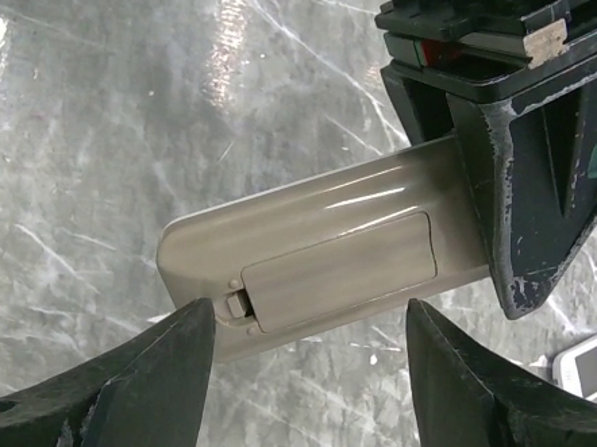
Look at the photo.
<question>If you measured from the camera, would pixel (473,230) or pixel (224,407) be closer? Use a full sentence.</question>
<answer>Between pixel (473,230) and pixel (224,407), the one that comes first in depth is pixel (473,230).</answer>
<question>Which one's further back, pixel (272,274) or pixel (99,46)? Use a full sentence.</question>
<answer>Seen from the camera, of pixel (272,274) and pixel (99,46) the further one is pixel (99,46).</answer>
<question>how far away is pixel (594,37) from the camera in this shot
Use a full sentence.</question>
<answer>The range from the camera to pixel (594,37) is 0.108 m.</answer>
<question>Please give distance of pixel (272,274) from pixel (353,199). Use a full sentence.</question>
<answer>Pixel (272,274) and pixel (353,199) sit about 0.031 m from each other.</answer>
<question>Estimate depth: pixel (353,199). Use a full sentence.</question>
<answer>Pixel (353,199) has a depth from the camera of 0.150 m.</answer>
